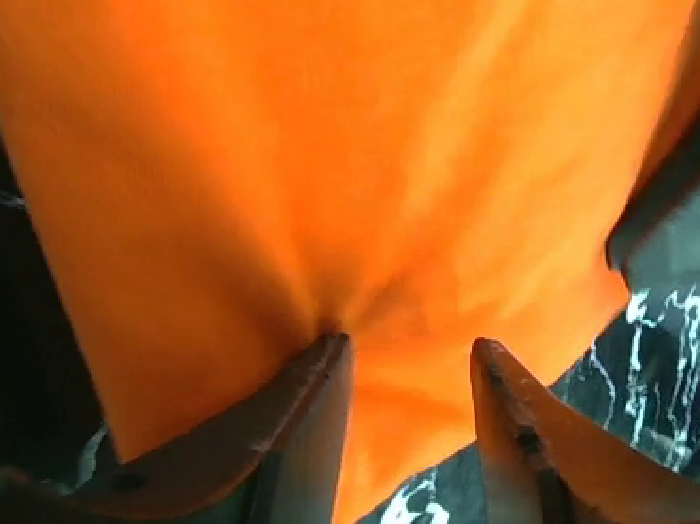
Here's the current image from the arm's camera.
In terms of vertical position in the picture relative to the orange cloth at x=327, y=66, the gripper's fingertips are further down.
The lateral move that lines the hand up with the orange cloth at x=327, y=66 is 0.013 m to the left.
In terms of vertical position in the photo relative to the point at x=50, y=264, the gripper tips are further down.
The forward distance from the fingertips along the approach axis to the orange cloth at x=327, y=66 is 0.026 m.
